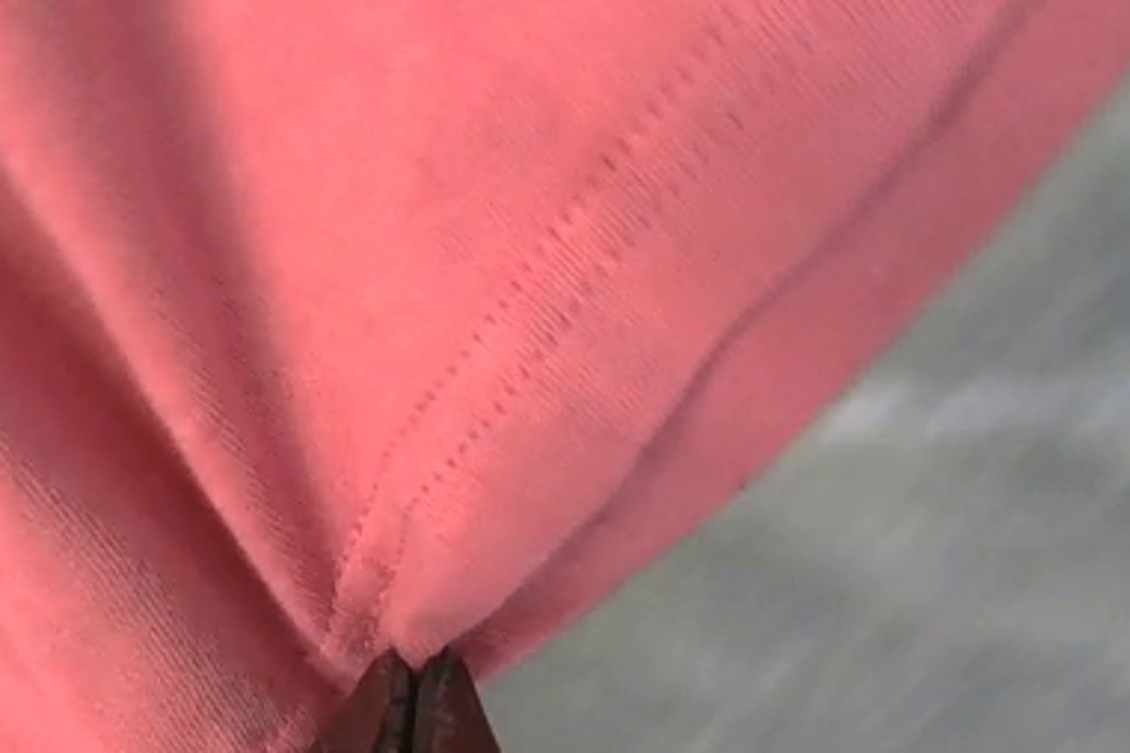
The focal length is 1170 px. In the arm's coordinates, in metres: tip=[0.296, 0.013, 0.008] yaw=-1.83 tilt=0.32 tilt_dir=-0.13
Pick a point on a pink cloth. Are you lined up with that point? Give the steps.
Pink cloth: at (90, 292)
Where the gripper would land: (419, 675)
Gap right in the picture ≈ -0.034 m
Gap up in the picture ≈ 0.052 m
Picture right, in the arm's axes = (cos(yaw), sin(yaw)) = (cos(-1.83), sin(-1.83)) = (-0.256, -0.967)
Picture up, in the arm's axes = (-sin(yaw), cos(yaw)) = (0.967, -0.256)
Move = gap right × picture right + gap up × picture up = -0.034 × (-0.256, -0.967) + 0.052 × (0.967, -0.256) = (0.059, 0.020) m
Goal = tip + move = (0.296, 0.013) + (0.059, 0.020) = (0.355, 0.033) m
Length of the move = √(0.059² + 0.020²) = 0.062 m
Lined up (within 0.02 m)? 0.062 ≥ 0.02, so no
